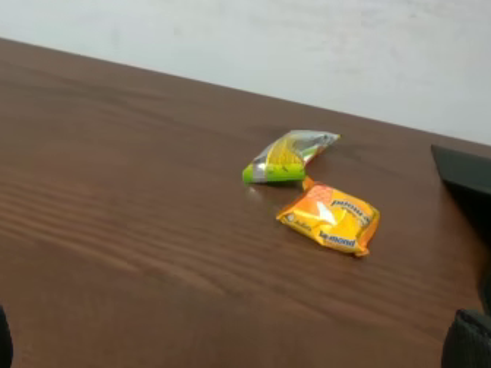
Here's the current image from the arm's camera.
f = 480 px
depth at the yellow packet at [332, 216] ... 38cm
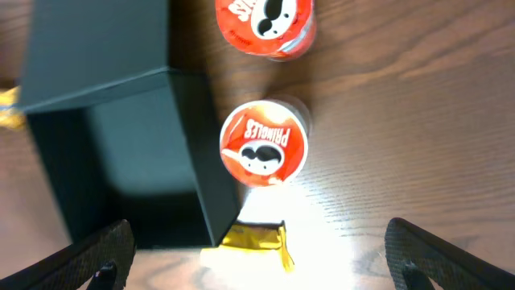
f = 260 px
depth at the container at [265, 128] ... 21cm
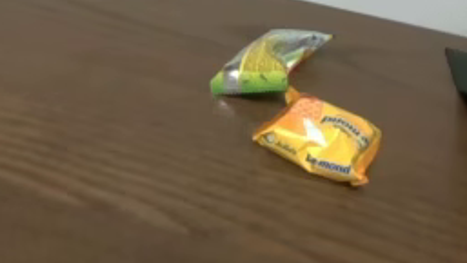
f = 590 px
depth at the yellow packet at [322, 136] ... 38cm
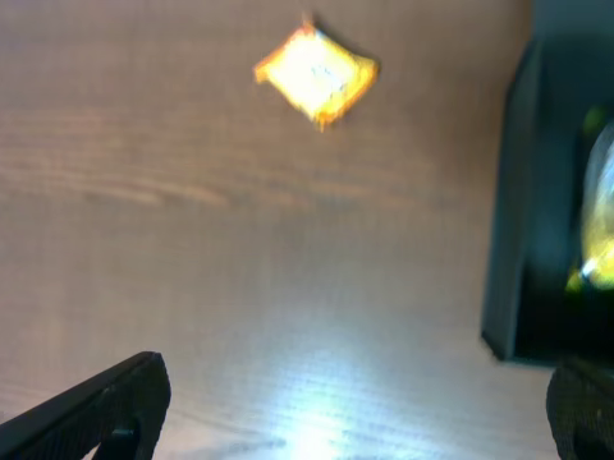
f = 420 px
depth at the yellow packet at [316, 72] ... 30cm
